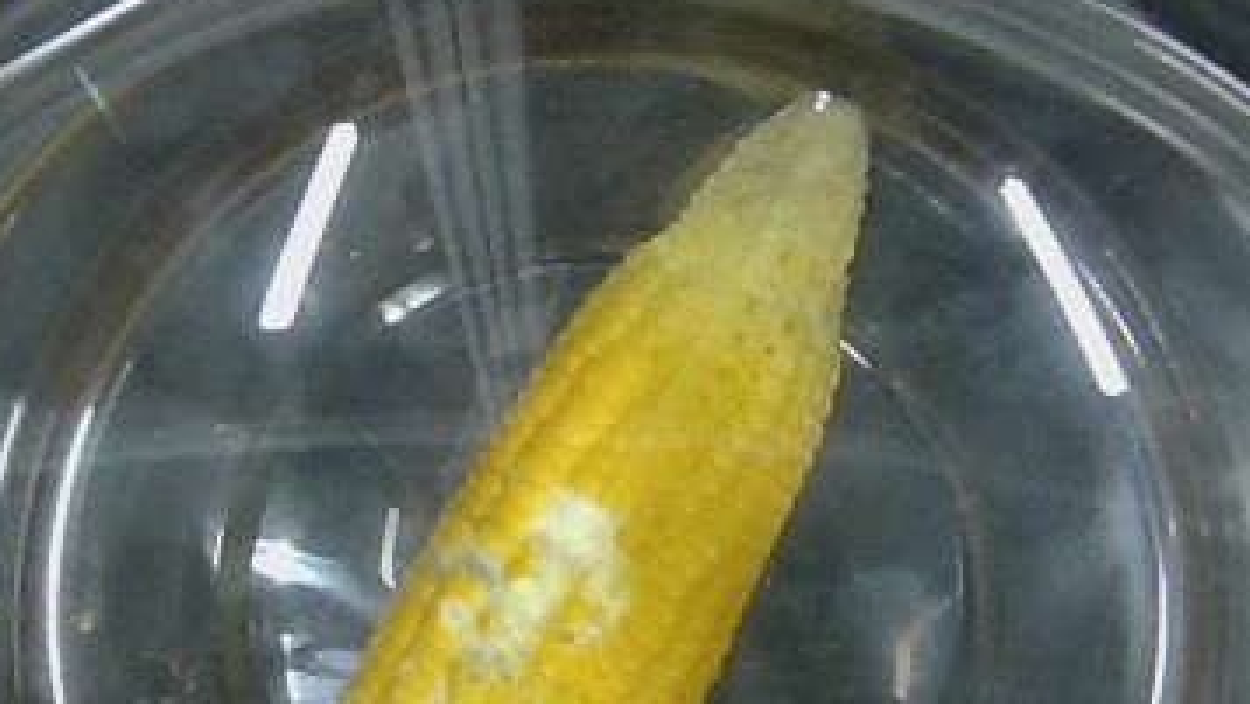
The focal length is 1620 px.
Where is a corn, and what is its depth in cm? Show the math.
Location: (579, 583)
Edge pixels: (456, 495), (727, 650)
Apparent size = sqrt((727 - 456)^2 + (650 - 495)^2) = 312 px
Physical size ≈ 4.6 cm
Distance = focal length * physical size / apparent size = 1620 * 4.6 / 312 = 23.9 cm
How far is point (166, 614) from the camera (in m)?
0.268
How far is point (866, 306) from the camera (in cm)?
26.4
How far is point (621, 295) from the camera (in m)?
0.236
